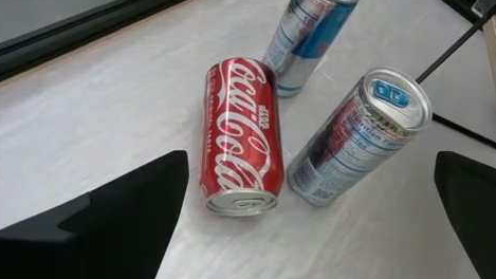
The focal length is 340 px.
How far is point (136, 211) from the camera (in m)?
0.076
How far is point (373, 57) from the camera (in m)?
0.463
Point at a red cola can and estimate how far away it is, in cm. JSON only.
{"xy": [241, 135], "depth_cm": 24.8}
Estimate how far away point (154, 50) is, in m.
0.347
